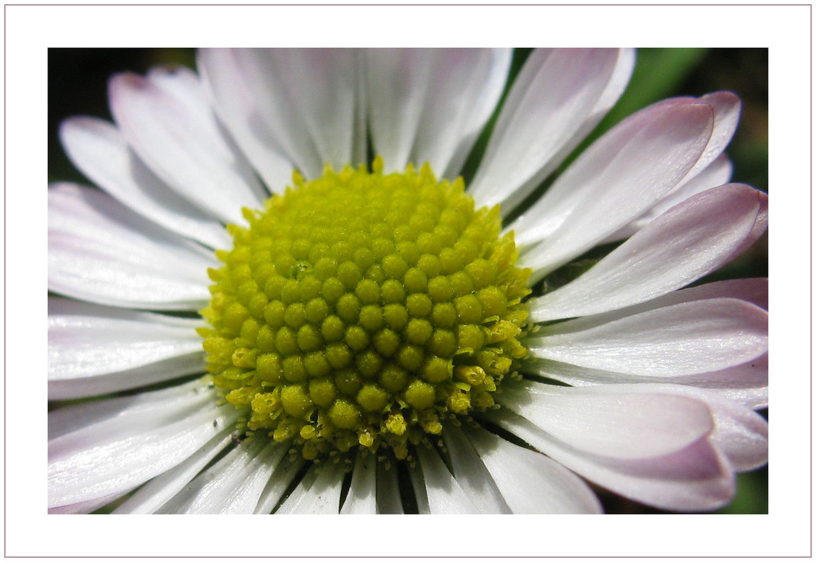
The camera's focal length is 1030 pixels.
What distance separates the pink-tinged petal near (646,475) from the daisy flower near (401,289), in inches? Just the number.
0.3
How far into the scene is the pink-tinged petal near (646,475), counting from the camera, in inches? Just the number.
0.9
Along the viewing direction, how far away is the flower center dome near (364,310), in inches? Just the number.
1.0
